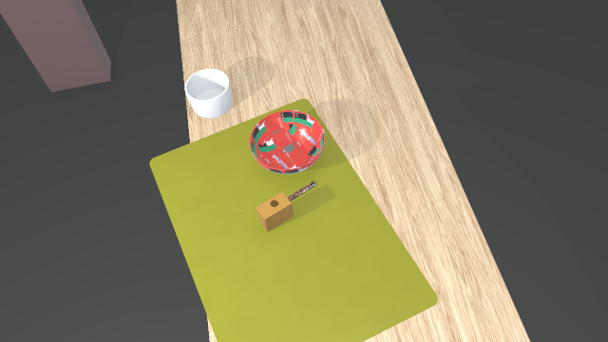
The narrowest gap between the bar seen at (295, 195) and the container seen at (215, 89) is 286 mm.
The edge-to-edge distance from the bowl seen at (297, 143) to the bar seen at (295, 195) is 32 mm.
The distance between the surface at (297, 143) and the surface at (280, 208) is 203 mm.
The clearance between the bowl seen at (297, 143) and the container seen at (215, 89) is 124 mm.
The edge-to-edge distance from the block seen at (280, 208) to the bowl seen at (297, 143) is 45 mm.
